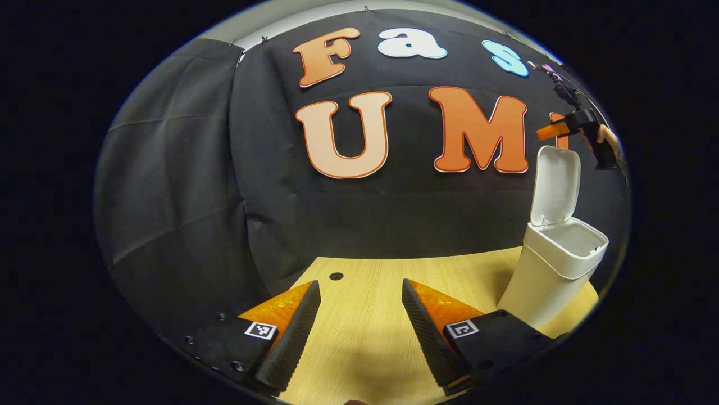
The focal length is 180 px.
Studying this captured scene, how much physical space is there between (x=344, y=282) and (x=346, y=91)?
74.4 cm

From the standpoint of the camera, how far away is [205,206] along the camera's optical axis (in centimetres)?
36.7

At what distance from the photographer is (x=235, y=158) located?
1.434 feet

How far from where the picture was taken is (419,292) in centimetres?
11.3

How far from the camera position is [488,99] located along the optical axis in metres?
0.363

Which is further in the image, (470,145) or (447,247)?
(447,247)

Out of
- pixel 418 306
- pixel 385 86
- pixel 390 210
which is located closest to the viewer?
pixel 418 306

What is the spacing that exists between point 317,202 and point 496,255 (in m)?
0.780

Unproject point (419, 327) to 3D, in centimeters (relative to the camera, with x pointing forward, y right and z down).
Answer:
(8.4, 3.8, 8.7)

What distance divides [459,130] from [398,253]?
1.837ft

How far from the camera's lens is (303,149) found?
583 mm

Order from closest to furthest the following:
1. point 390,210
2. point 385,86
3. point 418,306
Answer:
1. point 418,306
2. point 385,86
3. point 390,210

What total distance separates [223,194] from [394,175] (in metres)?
0.534

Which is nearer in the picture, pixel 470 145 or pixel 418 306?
pixel 418 306

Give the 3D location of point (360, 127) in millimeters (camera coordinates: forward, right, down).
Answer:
(506, 5, -276)

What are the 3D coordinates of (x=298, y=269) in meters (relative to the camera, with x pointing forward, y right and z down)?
(0.733, -0.273, 0.320)

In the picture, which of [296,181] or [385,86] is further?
[296,181]

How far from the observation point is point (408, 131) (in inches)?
18.99

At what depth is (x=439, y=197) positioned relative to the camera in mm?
553

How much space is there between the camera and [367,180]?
579 mm

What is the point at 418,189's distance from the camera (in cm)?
55.7

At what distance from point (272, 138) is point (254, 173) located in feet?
0.490

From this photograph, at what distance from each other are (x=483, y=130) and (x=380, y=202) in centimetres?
44.7
